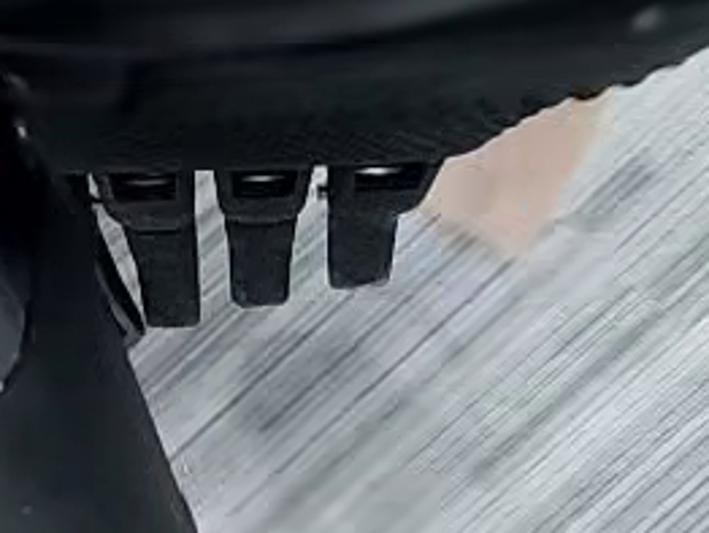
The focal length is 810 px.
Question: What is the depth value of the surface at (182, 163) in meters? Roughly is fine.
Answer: 0.08

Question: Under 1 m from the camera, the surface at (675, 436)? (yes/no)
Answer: yes

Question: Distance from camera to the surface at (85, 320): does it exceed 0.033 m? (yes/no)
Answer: yes

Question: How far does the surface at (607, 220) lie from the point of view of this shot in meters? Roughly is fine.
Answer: 0.60

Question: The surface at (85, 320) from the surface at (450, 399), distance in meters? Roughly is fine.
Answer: 0.51

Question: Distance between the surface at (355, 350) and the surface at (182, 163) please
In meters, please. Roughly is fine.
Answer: 0.50

